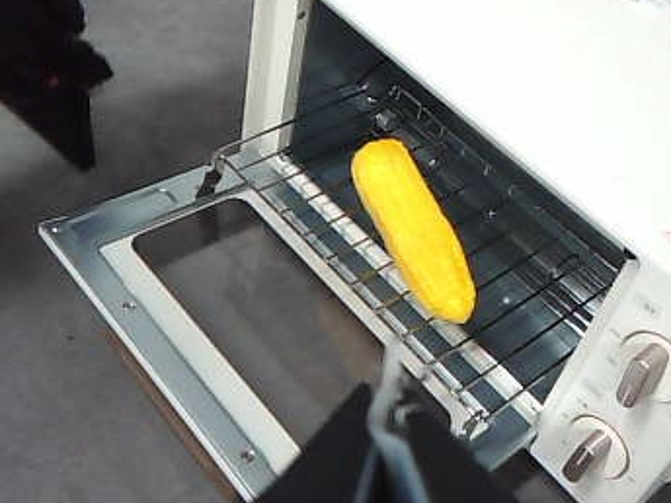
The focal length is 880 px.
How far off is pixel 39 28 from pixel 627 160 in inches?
12.57

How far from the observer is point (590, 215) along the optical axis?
0.42 metres

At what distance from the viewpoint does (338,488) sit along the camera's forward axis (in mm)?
96

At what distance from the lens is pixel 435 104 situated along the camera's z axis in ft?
2.14

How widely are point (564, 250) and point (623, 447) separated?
0.20m

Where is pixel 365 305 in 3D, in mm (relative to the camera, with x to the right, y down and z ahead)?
(19, 34, 552)

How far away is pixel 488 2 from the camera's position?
20.66 inches

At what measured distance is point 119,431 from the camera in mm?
516

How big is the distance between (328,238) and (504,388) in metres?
0.15

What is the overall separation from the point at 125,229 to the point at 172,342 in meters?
0.09

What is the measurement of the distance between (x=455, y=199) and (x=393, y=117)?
85mm

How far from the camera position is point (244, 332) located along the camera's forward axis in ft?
1.86

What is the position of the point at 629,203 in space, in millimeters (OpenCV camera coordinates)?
(142, -23, 418)

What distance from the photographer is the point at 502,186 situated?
0.65 metres

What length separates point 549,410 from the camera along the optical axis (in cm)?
49.9

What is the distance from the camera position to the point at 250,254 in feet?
2.01

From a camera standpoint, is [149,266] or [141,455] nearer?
[141,455]

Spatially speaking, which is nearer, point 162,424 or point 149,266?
point 162,424

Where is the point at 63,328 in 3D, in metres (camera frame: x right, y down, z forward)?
(-0.168, 0.048, 0.557)

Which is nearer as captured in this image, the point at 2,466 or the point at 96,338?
the point at 2,466

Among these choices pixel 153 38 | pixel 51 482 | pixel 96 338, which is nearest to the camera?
pixel 51 482

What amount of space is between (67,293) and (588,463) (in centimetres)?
33.7

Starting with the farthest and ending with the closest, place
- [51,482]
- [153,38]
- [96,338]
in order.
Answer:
[153,38], [96,338], [51,482]
